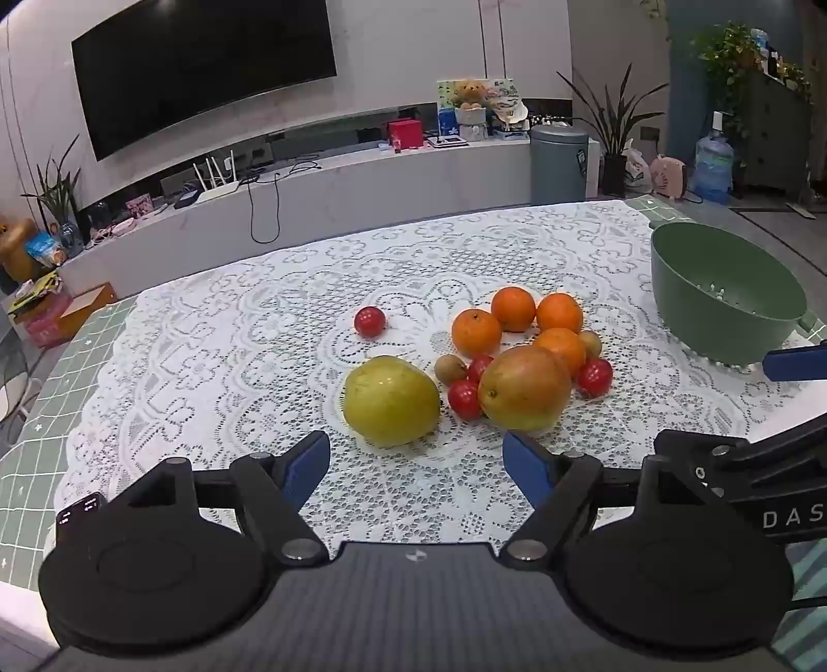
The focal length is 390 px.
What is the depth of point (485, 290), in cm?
43.8
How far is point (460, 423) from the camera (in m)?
0.30
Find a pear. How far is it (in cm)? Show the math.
Location: (392, 399)
Opposite edges: (343, 402), (440, 402)
Apparent size = 440 − 343 = 97 px
Real size ≈ 6.8 cm
Distance from the camera = focal length × real size ÷ apparent size = 390 × 6.8 ÷ 97 = 27.3 cm
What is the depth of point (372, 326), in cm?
38.2
